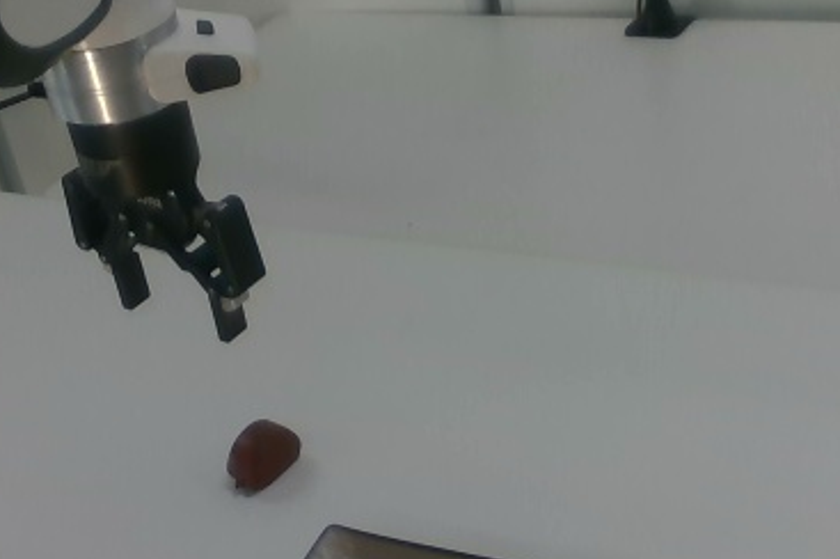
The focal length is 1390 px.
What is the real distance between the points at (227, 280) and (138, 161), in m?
0.093
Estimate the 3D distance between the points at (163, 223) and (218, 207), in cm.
4.6
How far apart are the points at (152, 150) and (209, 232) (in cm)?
6.1
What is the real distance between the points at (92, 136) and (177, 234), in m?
0.085
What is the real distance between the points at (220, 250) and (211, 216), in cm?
2.3
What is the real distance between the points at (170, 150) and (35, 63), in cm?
13.5
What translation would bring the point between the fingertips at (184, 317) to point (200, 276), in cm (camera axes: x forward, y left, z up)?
-6.0, -1.8, 2.7
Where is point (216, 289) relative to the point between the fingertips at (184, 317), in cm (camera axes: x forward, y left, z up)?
-6.3, -2.9, 1.8
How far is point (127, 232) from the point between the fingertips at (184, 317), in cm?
7.3
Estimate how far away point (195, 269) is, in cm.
88.3
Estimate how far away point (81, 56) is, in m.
0.792
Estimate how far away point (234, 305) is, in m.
0.898
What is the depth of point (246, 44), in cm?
82.1
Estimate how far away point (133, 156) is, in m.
0.836
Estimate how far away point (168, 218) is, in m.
0.875
